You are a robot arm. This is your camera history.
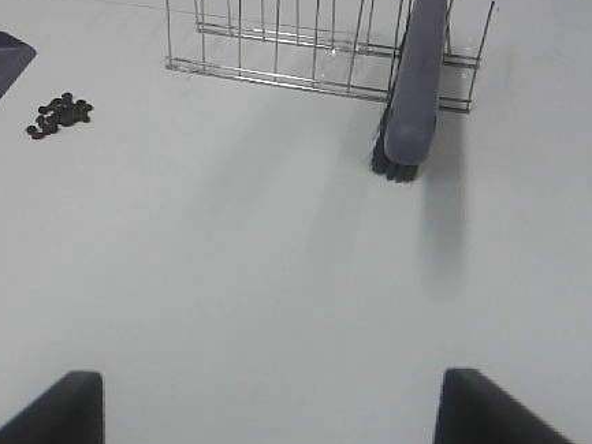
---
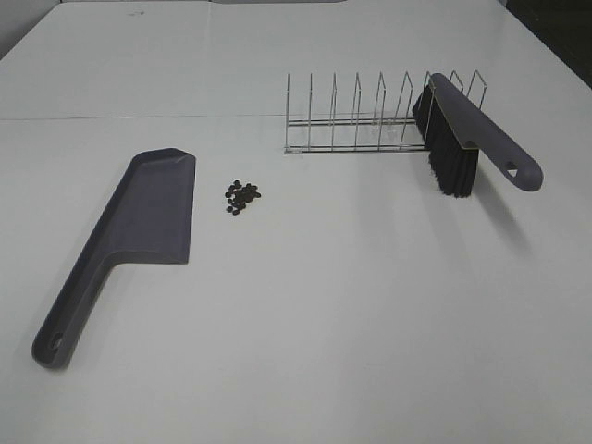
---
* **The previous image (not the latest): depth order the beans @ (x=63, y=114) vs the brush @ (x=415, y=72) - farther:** the beans
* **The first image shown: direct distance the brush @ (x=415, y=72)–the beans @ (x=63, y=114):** 31.7 cm
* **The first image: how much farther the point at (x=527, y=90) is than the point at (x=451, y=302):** 19.5 cm
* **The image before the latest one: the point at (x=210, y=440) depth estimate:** 39.1 cm
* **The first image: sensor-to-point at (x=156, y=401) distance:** 40.7 cm
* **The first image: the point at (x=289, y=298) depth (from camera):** 46.8 cm
